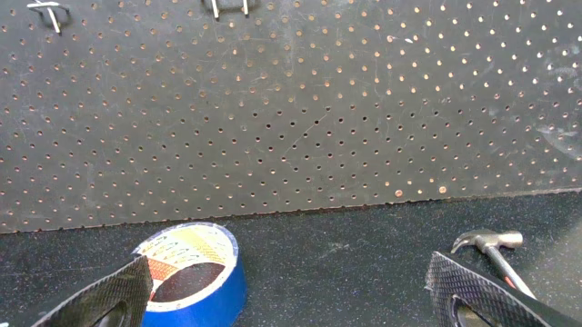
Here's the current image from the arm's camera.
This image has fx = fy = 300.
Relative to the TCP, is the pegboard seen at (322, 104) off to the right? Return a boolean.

True

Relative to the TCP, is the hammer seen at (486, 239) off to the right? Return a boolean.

True

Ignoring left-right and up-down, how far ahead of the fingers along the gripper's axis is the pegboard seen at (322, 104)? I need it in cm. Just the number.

23.1

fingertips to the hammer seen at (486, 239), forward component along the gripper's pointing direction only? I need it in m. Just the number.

0.141

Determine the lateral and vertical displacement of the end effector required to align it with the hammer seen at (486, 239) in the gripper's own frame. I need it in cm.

18.1 right, then 11.7 down

